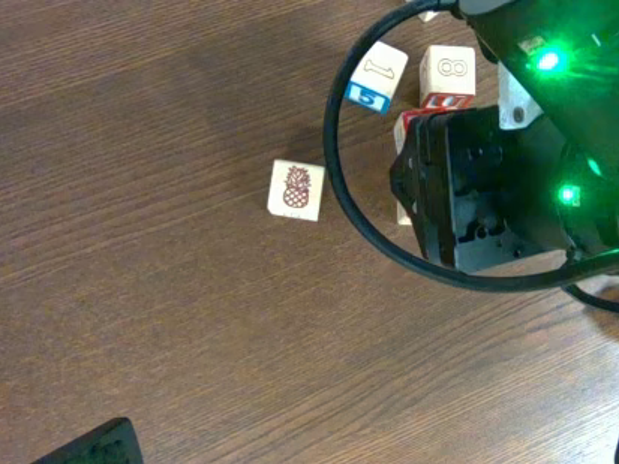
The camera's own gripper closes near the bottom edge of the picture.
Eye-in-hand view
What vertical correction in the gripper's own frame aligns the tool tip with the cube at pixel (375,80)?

4.6 cm up

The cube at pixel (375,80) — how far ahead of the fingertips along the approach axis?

24.9 cm

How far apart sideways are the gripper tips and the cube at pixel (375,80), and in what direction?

0.4 cm left

